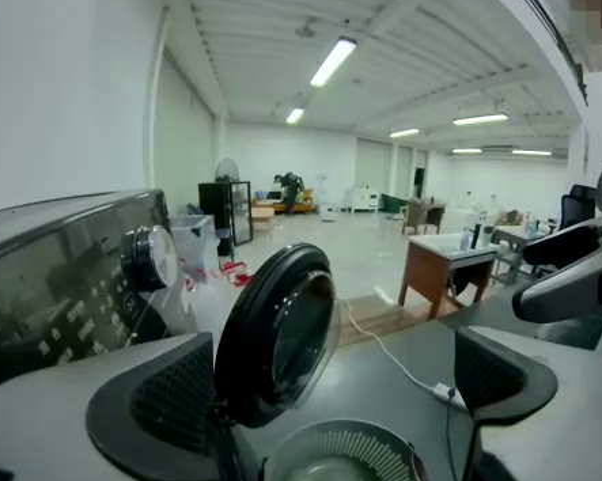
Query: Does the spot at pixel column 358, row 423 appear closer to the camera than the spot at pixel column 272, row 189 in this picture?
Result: yes
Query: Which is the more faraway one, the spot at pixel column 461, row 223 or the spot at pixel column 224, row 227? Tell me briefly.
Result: I think the spot at pixel column 461, row 223.
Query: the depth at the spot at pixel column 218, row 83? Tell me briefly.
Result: 3.2 meters.
